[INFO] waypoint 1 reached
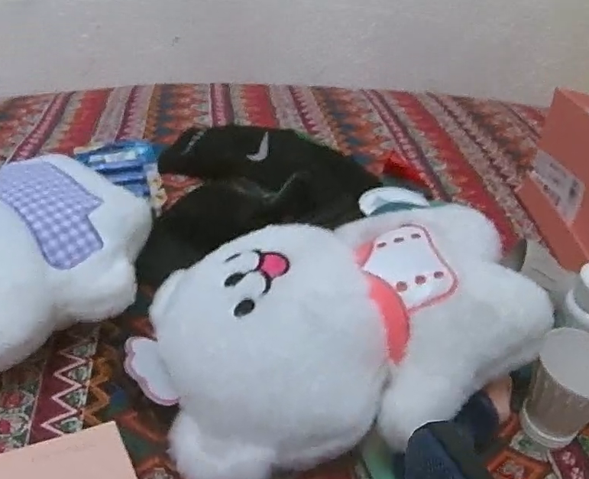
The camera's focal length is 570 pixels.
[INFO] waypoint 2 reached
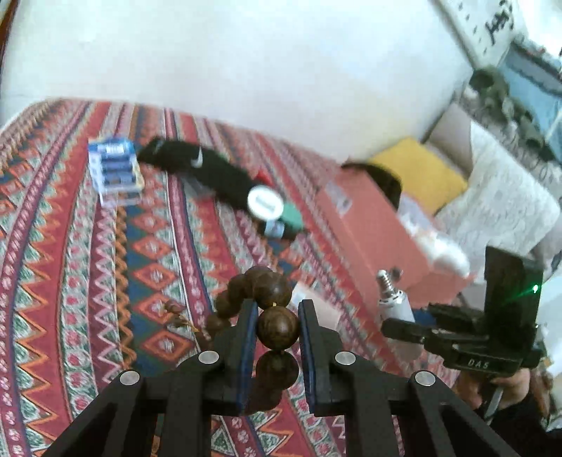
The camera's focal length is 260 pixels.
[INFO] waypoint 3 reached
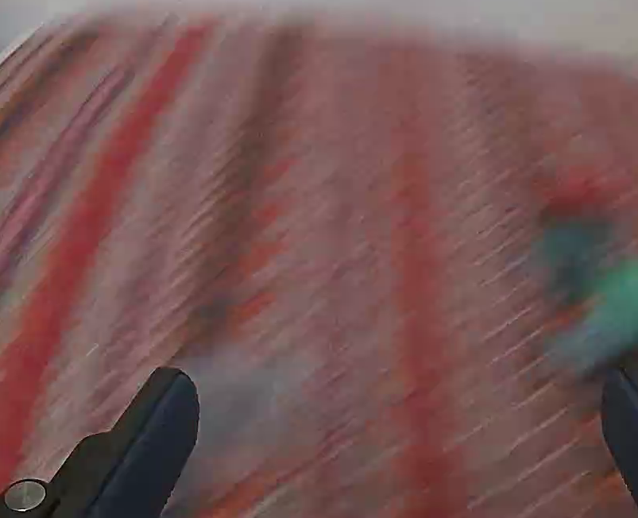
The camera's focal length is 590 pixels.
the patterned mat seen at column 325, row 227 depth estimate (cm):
35.7
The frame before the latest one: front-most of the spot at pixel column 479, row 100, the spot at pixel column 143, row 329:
spot at pixel column 143, row 329
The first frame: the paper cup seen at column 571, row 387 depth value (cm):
28.6
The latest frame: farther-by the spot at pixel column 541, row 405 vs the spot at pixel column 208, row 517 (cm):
4.7
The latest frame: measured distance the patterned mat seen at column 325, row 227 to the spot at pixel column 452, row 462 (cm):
16.1
